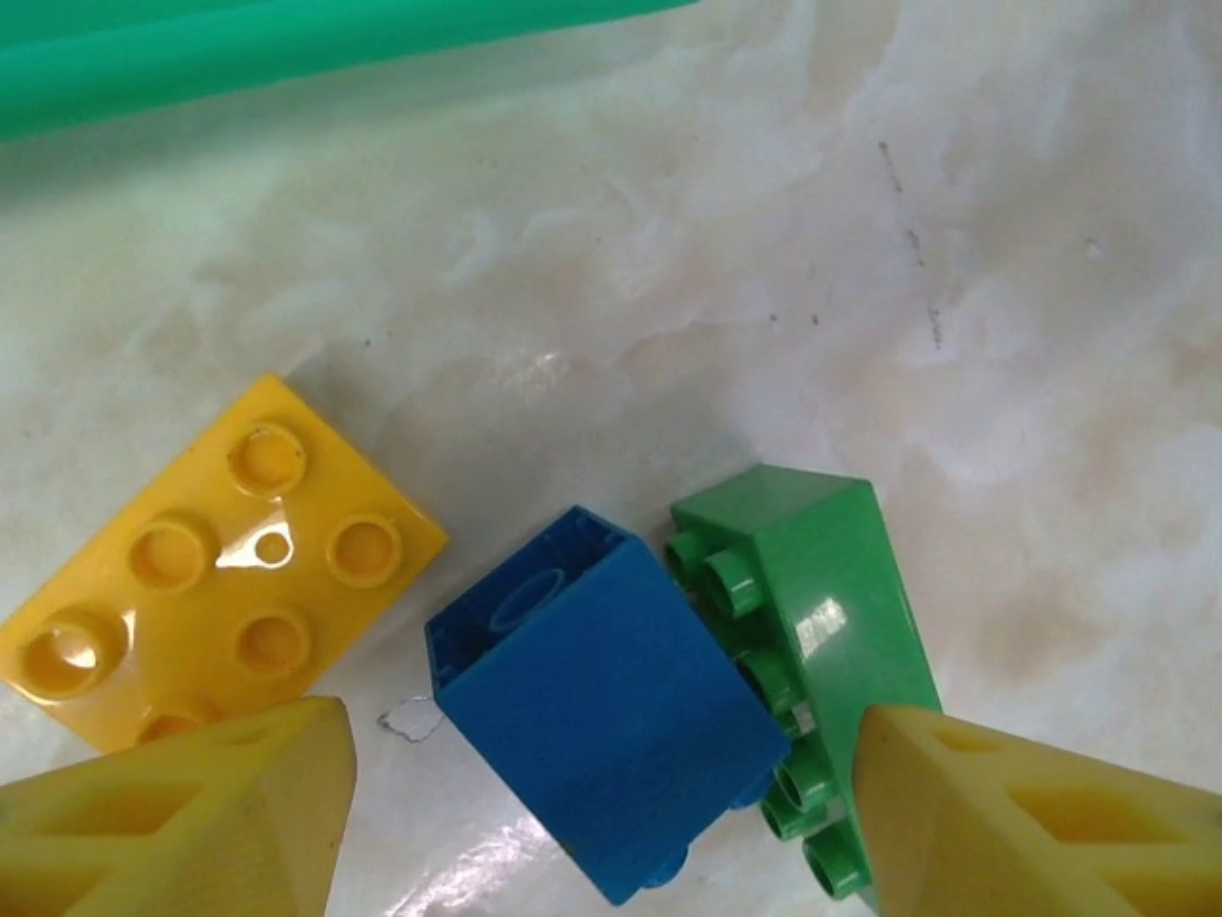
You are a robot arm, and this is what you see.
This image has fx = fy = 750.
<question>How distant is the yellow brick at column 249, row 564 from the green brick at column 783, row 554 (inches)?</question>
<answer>About 2.7 inches.</answer>
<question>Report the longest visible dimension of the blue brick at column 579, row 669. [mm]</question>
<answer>I'd put the blue brick at column 579, row 669 at 48 millimetres.</answer>
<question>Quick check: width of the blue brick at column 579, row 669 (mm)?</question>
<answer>Looks like 31 millimetres.</answer>
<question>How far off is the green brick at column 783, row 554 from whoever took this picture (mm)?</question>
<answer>Roughly 100 millimetres from the viewpoint.</answer>
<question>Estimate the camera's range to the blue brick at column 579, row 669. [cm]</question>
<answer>9.3 centimetres from the camera.</answer>
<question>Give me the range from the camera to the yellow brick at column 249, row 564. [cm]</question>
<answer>Looks like 9.3 centimetres.</answer>
